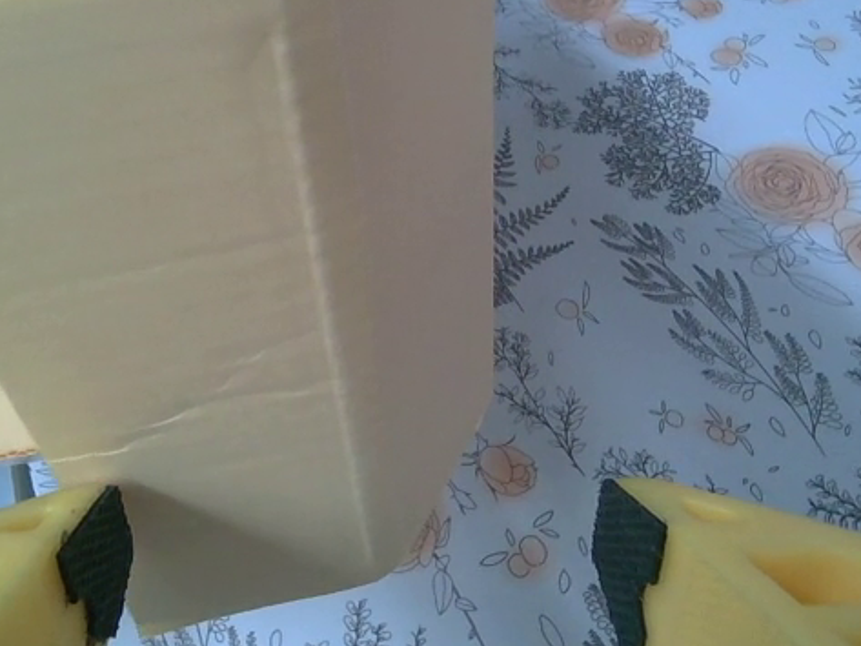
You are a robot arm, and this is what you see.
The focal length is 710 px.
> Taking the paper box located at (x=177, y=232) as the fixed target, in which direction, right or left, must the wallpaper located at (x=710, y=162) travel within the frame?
left
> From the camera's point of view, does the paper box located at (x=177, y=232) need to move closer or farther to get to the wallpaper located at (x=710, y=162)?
farther
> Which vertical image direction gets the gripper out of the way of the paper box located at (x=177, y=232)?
down
